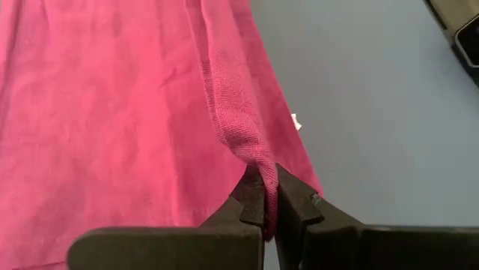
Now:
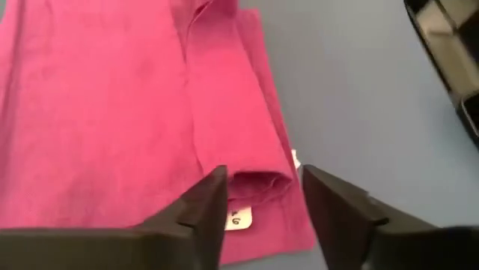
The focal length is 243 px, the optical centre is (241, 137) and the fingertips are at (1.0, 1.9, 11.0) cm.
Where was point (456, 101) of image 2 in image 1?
[451, 37]
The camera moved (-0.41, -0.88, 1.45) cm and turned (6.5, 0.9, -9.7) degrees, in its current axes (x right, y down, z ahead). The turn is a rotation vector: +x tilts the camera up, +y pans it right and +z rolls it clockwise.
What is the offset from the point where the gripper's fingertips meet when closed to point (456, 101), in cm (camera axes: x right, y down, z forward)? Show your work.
In image 1: (451, 37)
Lens distortion: small
Without the rotation = (451, 37) rotated by (-6.5, -0.9, 9.7) degrees = (449, 103)
Disparity in x = 449 − 456 = -7 px, too small to triangulate
Depth by eye ≈ 24.8 cm
Right of the camera ≈ 22.3 cm
Down from the camera ≈ -3.7 cm
Offset = (right, down, depth) − fingertips = (22.3, -3.7, 24.8) − (1.0, 1.9, 11.0) = (21.3, -5.6, 13.8) cm
Between the fingers? no
